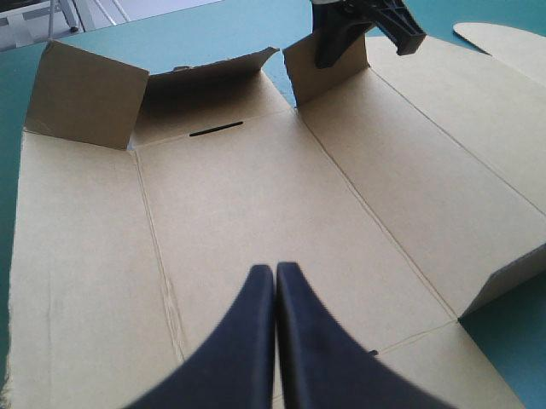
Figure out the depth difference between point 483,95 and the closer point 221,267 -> 154 mm
